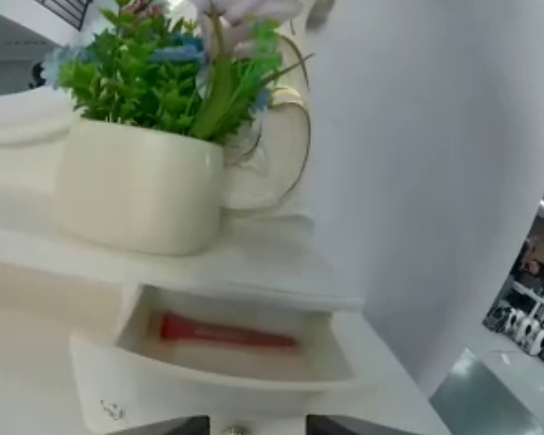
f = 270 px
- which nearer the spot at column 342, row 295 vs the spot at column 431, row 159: The spot at column 342, row 295
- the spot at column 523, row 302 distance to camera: 349.1 cm
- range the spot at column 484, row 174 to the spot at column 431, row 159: 11.7 cm
